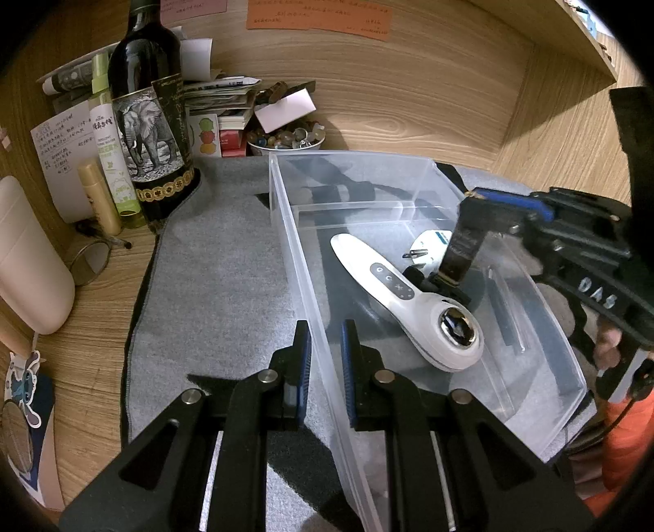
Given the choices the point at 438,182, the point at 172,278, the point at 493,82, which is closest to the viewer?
the point at 172,278

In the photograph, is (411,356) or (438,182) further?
(438,182)

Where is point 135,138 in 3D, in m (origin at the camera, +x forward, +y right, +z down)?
(0.144, -0.161, -0.105)

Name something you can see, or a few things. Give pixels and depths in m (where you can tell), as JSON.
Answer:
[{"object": "gold tube", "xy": [100, 197]}, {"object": "white plug adapter", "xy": [429, 246], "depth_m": 0.204}, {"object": "wine bottle", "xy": [151, 119], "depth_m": 0.141}, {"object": "spray bottle", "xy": [110, 139]}, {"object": "clear plastic bin", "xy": [429, 172]}, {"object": "grey mat", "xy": [221, 278], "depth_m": 0.197}]

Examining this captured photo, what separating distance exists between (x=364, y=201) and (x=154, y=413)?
0.264 meters

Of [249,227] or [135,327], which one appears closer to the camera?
[135,327]

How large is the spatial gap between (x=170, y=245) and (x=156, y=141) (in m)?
0.097

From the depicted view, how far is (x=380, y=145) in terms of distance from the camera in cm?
40.7

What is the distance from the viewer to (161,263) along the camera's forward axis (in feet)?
0.638

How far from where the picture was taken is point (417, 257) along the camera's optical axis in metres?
0.210

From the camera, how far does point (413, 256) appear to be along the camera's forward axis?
0.211 meters

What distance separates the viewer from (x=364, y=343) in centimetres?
17.5

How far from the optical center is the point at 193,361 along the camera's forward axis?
14.8 centimetres

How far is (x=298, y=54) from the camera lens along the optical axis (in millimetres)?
266

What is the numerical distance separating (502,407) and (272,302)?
0.211 meters

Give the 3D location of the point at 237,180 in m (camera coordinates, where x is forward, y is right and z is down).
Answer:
(0.267, -0.104, -0.098)

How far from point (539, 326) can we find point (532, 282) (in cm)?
6.2

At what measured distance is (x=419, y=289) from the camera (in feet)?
0.617
